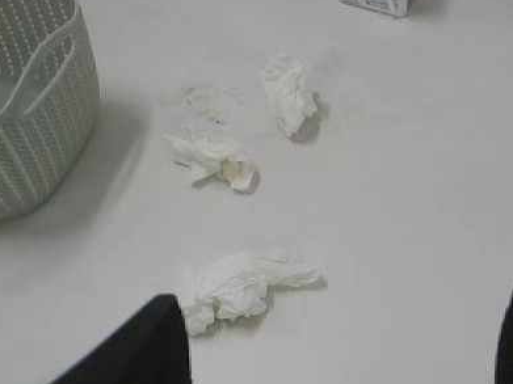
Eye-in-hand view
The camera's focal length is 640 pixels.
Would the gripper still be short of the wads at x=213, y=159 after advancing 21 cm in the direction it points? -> Yes.
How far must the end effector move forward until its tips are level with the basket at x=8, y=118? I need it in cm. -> 24
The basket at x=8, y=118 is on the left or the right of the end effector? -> left
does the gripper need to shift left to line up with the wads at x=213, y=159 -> Yes.
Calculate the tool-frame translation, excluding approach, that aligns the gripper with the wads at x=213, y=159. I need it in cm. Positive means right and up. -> [-8, -7]
